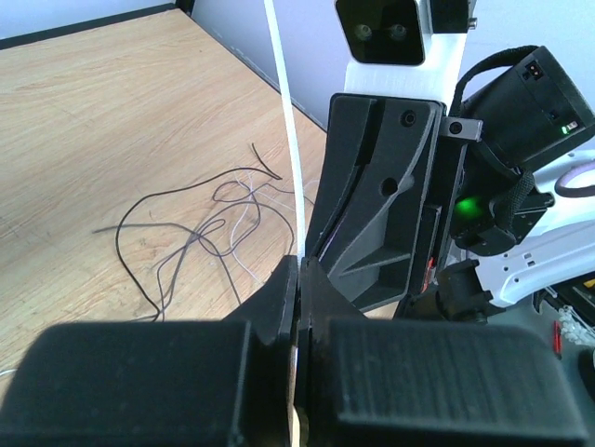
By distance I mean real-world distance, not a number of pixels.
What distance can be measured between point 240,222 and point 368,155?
1.274 feet

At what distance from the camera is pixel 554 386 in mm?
30

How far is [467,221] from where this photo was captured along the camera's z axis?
0.278 m

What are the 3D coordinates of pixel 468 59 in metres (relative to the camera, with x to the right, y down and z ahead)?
(0.299, -0.290, 0.633)

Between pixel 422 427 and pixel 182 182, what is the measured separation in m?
0.548

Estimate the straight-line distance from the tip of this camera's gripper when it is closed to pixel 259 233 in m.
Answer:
0.409

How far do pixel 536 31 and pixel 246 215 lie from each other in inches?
21.27

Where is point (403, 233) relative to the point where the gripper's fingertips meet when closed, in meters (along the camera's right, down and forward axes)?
(0.060, -0.013, 0.036)

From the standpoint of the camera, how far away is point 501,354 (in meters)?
0.032

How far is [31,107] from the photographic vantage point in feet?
1.608

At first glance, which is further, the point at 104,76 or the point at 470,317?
the point at 104,76

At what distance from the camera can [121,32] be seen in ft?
2.125

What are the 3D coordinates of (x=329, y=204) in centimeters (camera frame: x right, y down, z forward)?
(1.5, -1.0, 17.5)

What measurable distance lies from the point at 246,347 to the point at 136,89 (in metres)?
0.658

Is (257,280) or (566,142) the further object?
(257,280)

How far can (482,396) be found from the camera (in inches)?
1.17

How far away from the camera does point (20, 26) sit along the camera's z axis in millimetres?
566

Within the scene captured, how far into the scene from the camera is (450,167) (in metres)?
0.186

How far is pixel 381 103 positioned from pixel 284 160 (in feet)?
1.619

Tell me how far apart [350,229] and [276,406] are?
0.108 meters

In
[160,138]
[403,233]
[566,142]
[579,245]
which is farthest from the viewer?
[160,138]

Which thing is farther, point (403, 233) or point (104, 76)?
point (104, 76)

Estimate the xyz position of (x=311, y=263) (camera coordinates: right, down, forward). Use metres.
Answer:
(0.005, 0.014, 0.132)

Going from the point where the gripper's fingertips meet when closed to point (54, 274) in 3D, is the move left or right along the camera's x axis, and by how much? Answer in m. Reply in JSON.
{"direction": "left", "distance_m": 0.263}

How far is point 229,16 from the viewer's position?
801mm

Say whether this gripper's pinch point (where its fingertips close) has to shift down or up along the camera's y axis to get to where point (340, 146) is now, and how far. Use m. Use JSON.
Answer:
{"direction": "up", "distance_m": 0.057}

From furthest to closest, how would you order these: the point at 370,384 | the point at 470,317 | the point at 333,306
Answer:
1. the point at 470,317
2. the point at 333,306
3. the point at 370,384
